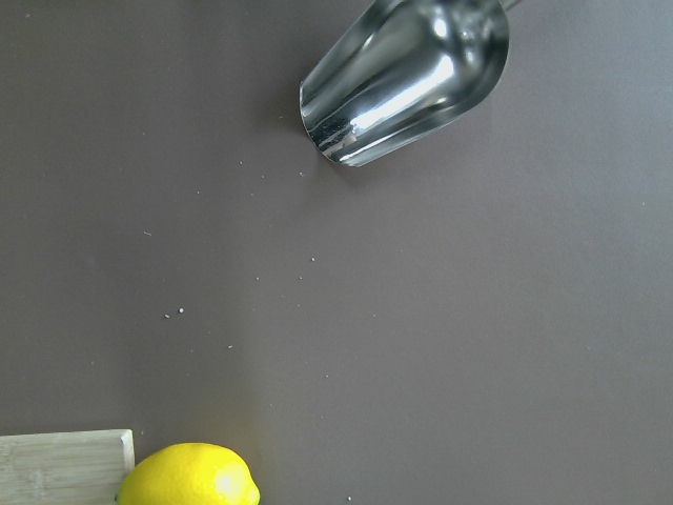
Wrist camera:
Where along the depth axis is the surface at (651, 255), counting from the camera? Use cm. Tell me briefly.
It's about 37.1 centimetres away.

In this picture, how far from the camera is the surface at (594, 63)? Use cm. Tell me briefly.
It's roughly 36.4 centimetres from the lens.

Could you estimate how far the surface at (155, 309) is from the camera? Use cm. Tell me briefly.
Maybe 35.6 centimetres.

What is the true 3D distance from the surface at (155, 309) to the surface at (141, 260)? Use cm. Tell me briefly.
About 3.7 centimetres.

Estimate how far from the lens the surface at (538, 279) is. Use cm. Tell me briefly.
Its depth is about 36.8 centimetres.

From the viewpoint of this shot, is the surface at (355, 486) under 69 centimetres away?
yes

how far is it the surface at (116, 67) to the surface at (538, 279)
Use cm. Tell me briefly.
Roughly 34.7 centimetres.

